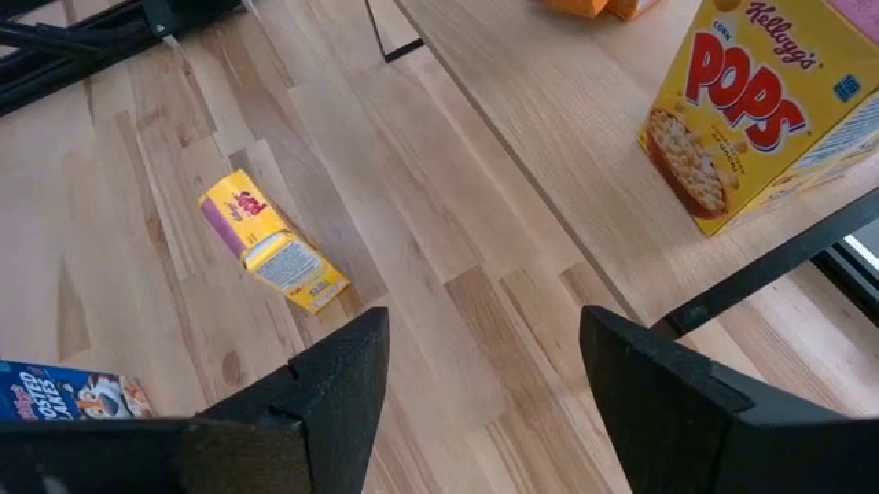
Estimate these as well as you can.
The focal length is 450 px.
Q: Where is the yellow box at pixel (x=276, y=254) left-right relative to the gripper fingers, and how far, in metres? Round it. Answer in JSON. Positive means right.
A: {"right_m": -0.13}
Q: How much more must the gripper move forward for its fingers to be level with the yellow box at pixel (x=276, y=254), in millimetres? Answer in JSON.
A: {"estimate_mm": 182}
